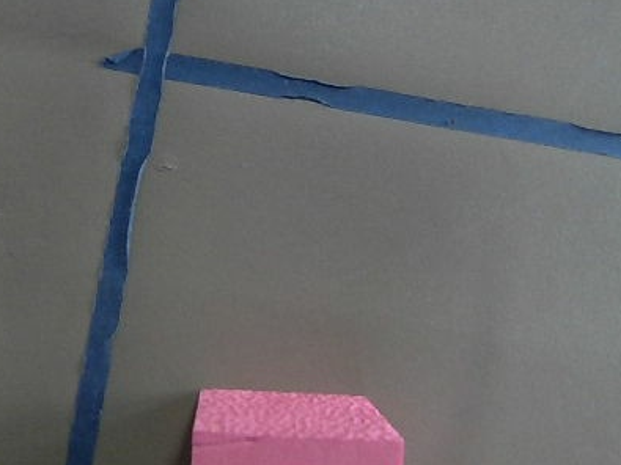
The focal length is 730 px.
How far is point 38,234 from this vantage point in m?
0.258

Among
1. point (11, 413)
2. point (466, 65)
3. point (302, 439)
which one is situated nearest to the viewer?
point (302, 439)

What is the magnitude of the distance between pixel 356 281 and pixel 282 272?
0.091 feet

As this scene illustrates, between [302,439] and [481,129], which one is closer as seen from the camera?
[302,439]

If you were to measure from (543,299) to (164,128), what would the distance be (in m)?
0.155

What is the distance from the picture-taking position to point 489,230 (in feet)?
0.906

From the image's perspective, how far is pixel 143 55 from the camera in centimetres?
26.3

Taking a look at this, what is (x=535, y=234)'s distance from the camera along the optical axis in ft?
0.912

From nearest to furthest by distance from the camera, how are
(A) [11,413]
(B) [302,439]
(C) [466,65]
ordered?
(B) [302,439] → (A) [11,413] → (C) [466,65]

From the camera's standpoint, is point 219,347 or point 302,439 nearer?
point 302,439

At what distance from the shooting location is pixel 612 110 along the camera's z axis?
0.927ft

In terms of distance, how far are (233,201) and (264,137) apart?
1.05 inches

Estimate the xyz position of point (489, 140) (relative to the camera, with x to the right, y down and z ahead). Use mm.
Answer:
(68, -35, 277)

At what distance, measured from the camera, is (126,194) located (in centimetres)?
26.2

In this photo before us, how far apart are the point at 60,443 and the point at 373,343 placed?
118 mm

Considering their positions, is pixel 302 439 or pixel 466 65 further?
pixel 466 65

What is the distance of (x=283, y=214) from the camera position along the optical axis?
268 mm

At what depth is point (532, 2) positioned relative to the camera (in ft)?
0.918

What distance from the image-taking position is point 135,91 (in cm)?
26.3

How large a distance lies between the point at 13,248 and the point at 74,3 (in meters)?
0.092

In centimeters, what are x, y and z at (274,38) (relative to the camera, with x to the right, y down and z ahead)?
(-1.3, -7.2, 26.9)

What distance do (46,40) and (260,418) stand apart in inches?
6.10

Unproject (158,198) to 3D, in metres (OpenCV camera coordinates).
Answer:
(-0.056, -0.012, 0.263)
